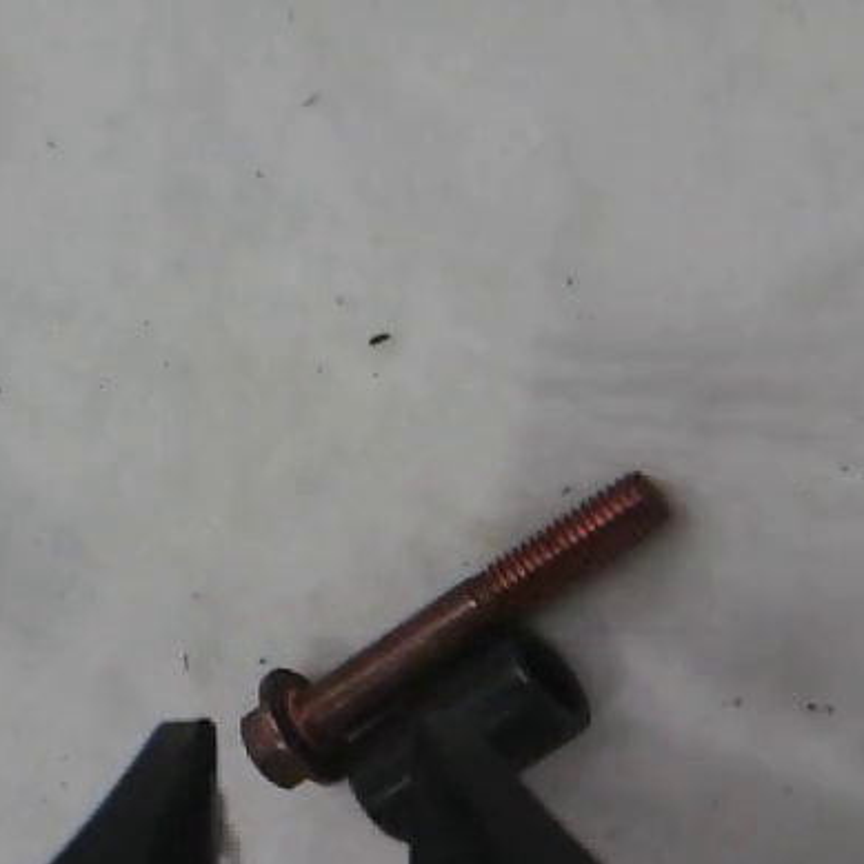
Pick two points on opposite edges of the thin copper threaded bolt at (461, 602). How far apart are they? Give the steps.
Real span ≈ 7.1 cm
Edge pixels: (257, 762), (624, 475)
Span in the image = √((624 - 257)² + (762 - 475)²) = 466 px
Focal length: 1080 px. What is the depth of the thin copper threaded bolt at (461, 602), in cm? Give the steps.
Distance from the camera = focal length · real span / span in the image = 1080 · 7.1 / 466 = 16.5 cm
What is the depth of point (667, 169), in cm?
14.6
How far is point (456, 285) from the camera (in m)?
0.159
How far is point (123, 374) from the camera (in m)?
0.187
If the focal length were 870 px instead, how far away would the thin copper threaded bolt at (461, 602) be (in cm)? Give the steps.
Distance from the camera = focal length · real span / span in the image = 870 · 7.1 / 466 = 13.3 cm
